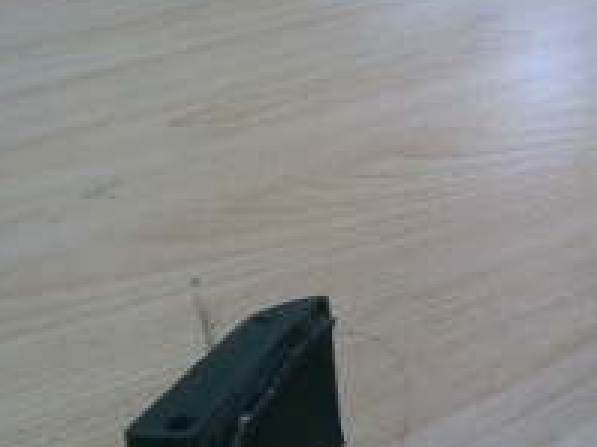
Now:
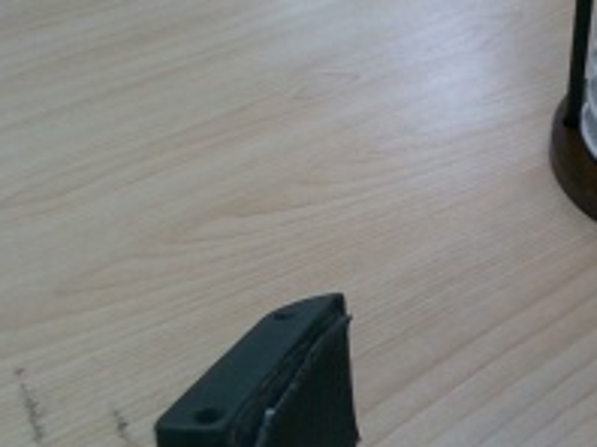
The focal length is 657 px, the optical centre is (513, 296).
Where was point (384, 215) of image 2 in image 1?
[556, 174]
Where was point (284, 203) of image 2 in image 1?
[455, 150]
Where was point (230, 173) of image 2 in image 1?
[402, 115]
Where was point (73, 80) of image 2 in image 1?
[253, 12]
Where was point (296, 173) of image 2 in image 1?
[468, 122]
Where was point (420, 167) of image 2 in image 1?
[594, 130]
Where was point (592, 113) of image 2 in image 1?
out of view
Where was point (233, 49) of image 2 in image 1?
out of view
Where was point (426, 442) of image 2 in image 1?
out of view
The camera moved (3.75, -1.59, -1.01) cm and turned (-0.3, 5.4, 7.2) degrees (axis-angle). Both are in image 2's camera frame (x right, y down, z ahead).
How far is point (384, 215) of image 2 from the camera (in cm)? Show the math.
Match in image 1: (556, 174)
Lens distortion: small
Corrected for the turn = (556, 174) rotated by (0.3, -5.4, -7.2) degrees = (478, 170)
Parallax in x = 478 - 384 = 94 px
Pixels from centre = 478 - 513 = -35 px
Depth = (focal length * move right - pixels from centre * move ahead) / parallax = (657 * 3.75 - (-35) * (-1.01)) / 94 = (2463.75 - 35.35) / 94 = 2428.4 / 94 = 25.8 cm
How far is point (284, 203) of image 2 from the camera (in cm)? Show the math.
Match in image 1: (455, 150)
Lens distortion: small
Corrected for the turn = (455, 150) rotated by (0.3, -5.4, -7.2) degrees = (373, 157)
Parallax in x = 373 - 284 = 89 px
Pixels from centre = 373 - 513 = -140 px
Depth = (focal length * move right - pixels from centre * move ahead) / parallax = (657 * 3.75 - (-140) * (-1.01)) / 89 = (2463.75 - 141.4) / 89 = 2322.35 / 89 = 26.1 cm
